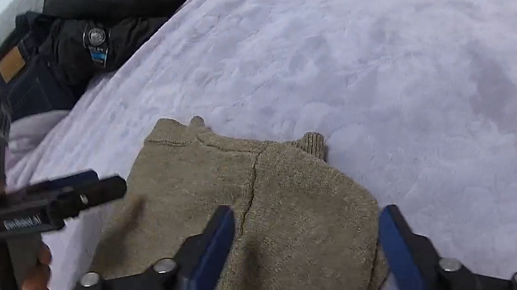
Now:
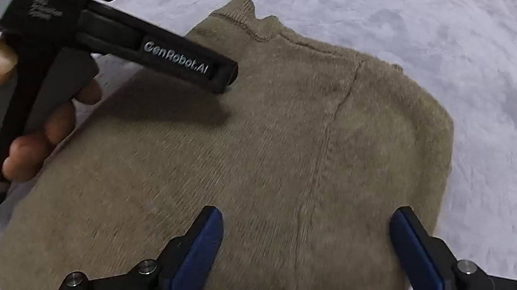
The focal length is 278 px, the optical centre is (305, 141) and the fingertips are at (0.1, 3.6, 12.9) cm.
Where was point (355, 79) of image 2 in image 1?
[255, 178]
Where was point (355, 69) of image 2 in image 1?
[253, 166]
